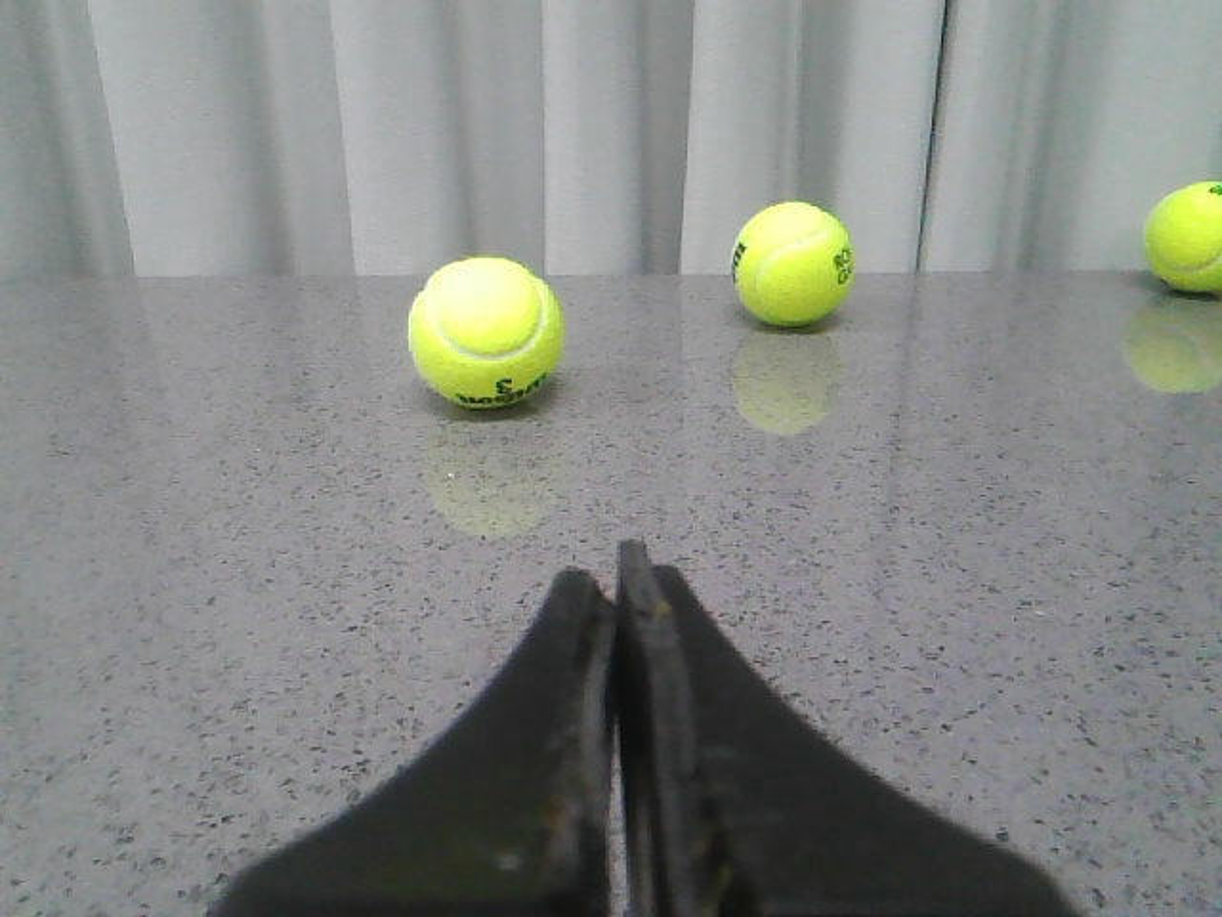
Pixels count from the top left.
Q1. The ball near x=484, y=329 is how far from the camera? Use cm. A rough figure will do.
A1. 40 cm

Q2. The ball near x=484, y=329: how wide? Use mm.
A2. 70 mm

